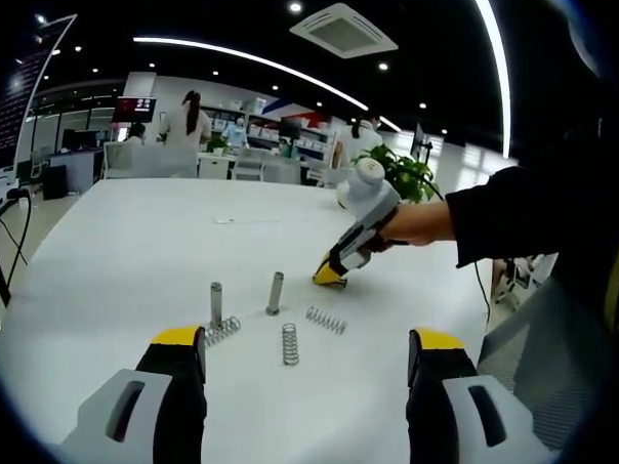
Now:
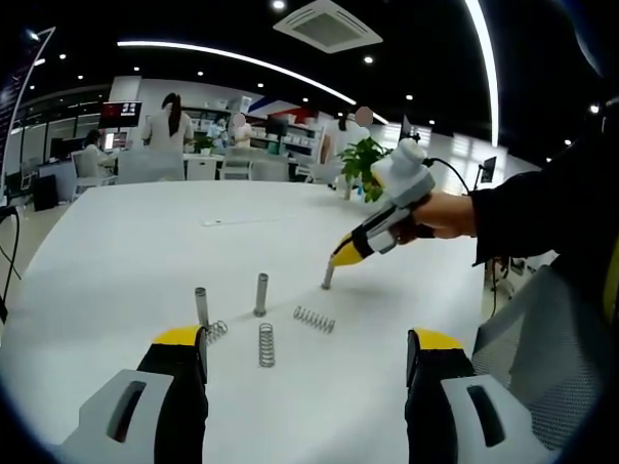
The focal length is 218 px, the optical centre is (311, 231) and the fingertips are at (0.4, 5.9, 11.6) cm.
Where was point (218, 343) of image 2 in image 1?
[229, 340]
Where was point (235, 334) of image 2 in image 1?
[247, 331]
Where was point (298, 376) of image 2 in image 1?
[308, 375]
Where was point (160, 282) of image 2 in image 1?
[171, 276]
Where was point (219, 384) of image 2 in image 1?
[229, 381]
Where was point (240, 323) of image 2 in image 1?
[252, 320]
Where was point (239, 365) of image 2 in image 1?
[249, 362]
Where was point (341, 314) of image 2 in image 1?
[352, 316]
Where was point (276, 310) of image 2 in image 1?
[289, 310]
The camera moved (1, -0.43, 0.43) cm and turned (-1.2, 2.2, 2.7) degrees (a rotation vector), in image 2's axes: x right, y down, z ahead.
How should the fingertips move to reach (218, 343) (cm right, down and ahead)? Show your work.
In image 1: (229, 340)
Lens distortion: too large to triangulate
Depth ~ 19.5 cm
Right of the camera ~ -10.0 cm
Down from the camera ~ 12.0 cm
From the fingertips = (right, down, depth) - fingertips = (-10.0, 12.0, 19.5) - (0.4, 5.9, 11.6) = (-10.4, 6.1, 7.9) cm
If I closed now, would that point be between the fingertips? no
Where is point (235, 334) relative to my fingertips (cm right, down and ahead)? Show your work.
In image 1: (247, 331)
Lens distortion: too large to triangulate
Depth ~ 21.4 cm
Right of the camera ~ -8.5 cm
Down from the camera ~ 11.5 cm
From the fingertips = (right, down, depth) - fingertips = (-8.5, 11.5, 21.4) - (0.4, 5.9, 11.6) = (-8.9, 5.6, 9.8) cm
If I closed now, would that point be between the fingertips? no
